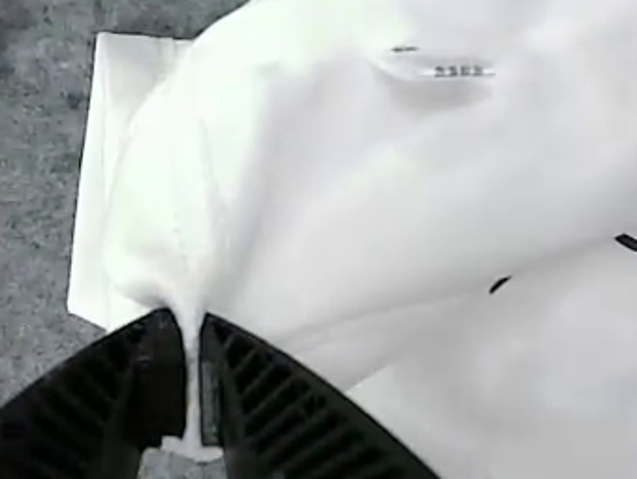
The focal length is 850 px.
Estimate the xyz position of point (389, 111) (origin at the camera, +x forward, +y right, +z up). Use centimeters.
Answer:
(15.1, 1.2, 2.2)

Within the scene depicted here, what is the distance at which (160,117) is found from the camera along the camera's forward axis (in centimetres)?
15.5

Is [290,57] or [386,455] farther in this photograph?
[290,57]

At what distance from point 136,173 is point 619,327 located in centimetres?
12.0

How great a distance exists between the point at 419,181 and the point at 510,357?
6.9 centimetres

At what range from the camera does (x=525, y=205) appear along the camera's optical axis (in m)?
0.160

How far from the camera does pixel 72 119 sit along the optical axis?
0.633 feet

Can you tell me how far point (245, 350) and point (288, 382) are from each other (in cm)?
1.4

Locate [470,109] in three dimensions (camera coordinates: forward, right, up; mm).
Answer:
(153, 27, 23)

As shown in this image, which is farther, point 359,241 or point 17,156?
point 17,156

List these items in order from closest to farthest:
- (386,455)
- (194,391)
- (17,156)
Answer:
(386,455) → (194,391) → (17,156)

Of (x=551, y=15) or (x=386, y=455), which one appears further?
(x=551, y=15)

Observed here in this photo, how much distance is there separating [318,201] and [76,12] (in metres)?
0.078

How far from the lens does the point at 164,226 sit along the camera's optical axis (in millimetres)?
150

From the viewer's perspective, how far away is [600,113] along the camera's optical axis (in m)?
0.156

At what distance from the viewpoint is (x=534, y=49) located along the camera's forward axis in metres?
0.154

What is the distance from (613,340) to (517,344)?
23 mm

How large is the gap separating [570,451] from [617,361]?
0.084 feet

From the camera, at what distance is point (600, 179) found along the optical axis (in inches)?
6.33

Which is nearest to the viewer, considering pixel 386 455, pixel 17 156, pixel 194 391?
pixel 386 455

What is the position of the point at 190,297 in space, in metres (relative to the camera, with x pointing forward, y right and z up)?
(0.147, -0.022, -0.010)

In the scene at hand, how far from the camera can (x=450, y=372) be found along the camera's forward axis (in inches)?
7.99

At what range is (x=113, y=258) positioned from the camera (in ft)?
0.506
